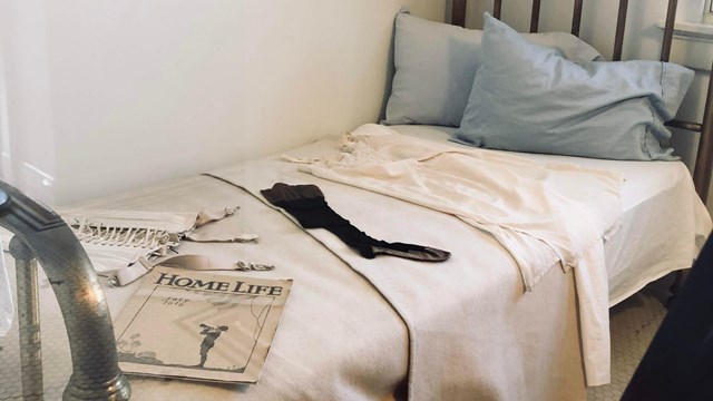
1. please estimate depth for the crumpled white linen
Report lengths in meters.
The depth is 2.75 metres.
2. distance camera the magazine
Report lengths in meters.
It's about 2.24 metres away.
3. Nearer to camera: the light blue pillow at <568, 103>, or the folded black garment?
Closer: the folded black garment
